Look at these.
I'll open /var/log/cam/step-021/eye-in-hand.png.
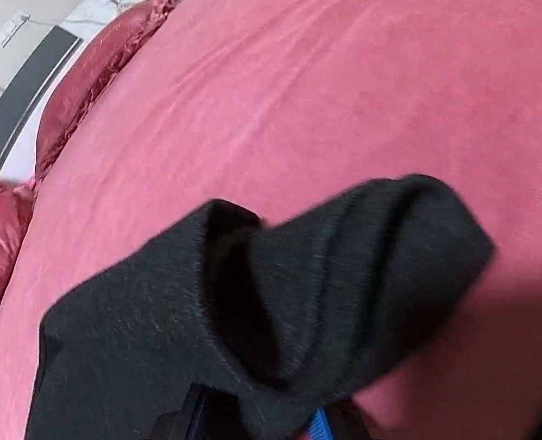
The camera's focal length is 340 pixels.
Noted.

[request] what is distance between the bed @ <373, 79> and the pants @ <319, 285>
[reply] 10 cm.
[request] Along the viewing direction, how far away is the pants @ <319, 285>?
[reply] 9 cm.
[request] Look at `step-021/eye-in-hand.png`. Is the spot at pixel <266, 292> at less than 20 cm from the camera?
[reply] Yes.
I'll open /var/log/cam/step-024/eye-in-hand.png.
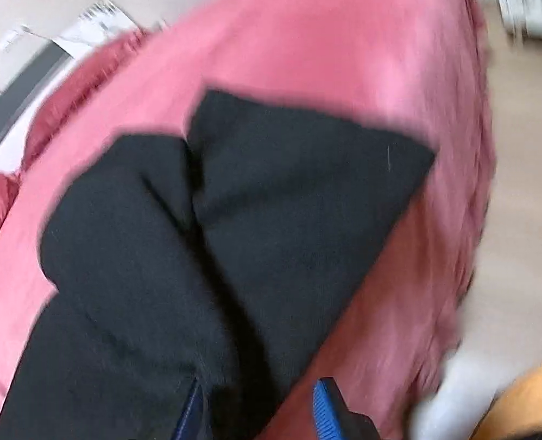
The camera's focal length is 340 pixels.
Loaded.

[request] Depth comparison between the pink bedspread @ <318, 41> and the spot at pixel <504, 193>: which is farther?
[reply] The spot at pixel <504, 193>.
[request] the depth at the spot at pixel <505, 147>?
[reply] 62 cm.
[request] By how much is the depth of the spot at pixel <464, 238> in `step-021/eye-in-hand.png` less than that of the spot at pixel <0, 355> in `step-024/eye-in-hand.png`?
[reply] 20 cm.
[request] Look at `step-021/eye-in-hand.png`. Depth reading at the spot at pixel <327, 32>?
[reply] 18 cm.
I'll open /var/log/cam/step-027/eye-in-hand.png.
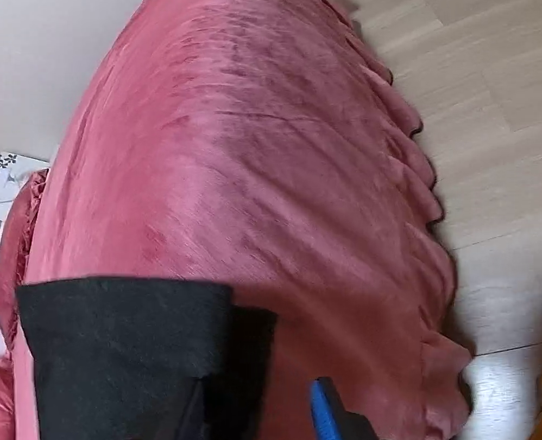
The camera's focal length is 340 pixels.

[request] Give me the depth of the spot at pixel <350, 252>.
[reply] 24 cm.
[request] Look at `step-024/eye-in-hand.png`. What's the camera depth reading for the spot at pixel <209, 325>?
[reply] 13 cm.
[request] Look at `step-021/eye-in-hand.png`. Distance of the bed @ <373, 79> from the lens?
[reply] 14 cm.
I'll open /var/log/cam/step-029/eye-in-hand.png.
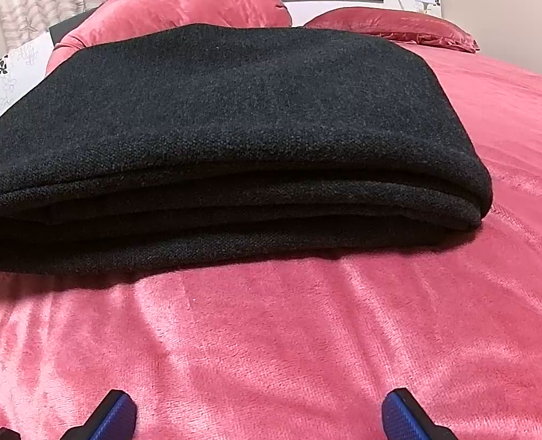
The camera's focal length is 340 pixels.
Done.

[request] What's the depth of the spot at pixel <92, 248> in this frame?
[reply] 16 cm.
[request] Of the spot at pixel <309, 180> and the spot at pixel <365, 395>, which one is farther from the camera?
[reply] The spot at pixel <309, 180>.
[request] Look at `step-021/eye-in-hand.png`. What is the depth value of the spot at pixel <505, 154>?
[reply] 9 cm.
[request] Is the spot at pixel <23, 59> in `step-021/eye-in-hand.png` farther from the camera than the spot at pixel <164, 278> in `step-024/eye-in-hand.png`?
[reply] Yes.
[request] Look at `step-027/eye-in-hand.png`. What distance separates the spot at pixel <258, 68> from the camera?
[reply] 27 cm.
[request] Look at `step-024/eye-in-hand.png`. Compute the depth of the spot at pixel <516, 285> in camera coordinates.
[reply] 47 cm.
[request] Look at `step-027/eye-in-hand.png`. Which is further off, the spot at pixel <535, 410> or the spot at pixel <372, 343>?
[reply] The spot at pixel <535, 410>.
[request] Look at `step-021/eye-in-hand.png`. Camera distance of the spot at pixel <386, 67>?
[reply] 14 cm.
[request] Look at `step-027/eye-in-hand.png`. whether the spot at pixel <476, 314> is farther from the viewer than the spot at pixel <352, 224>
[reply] Yes.
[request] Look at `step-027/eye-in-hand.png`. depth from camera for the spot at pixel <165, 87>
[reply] 26 cm.
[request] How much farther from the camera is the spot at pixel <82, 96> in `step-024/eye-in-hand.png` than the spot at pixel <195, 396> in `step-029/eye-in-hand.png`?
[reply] 86 cm.
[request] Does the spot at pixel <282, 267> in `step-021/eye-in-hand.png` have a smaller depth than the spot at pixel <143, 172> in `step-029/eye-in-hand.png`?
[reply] Yes.
